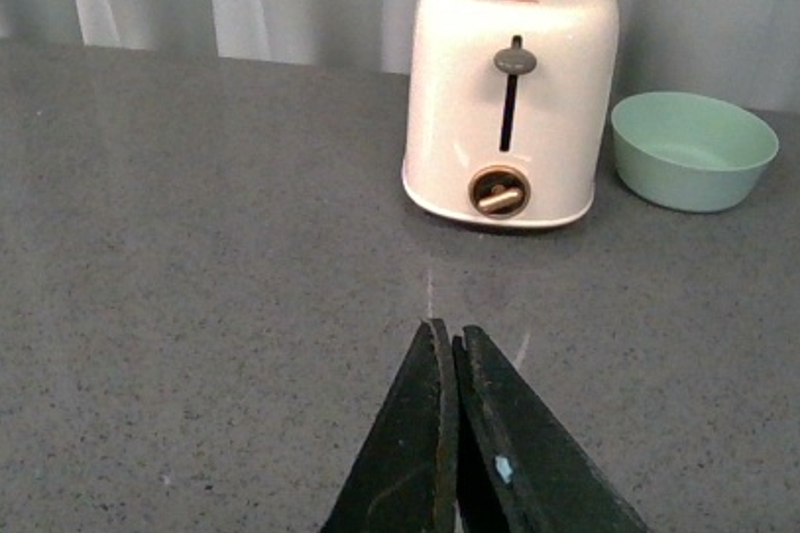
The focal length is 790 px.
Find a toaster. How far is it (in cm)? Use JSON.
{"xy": [514, 58], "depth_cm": 44.1}
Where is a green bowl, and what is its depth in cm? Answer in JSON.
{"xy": [686, 144], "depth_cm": 64.3}
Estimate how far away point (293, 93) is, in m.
0.74
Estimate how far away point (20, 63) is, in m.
0.79
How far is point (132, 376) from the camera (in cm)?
42.5
